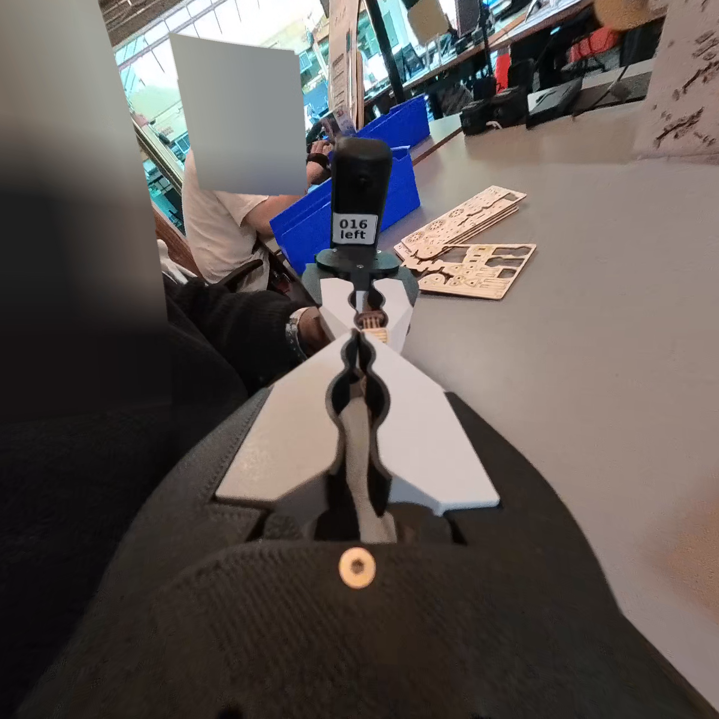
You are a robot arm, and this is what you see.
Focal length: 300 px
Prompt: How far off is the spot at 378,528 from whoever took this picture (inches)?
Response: 8.6 inches

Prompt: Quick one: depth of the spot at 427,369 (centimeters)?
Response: 30.2 centimeters

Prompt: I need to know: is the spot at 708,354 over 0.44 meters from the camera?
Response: Nope

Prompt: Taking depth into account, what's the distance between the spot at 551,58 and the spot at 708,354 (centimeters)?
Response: 264.9 centimeters

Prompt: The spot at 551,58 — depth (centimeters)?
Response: 184.7 centimeters

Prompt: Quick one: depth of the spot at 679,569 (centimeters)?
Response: 14.1 centimeters

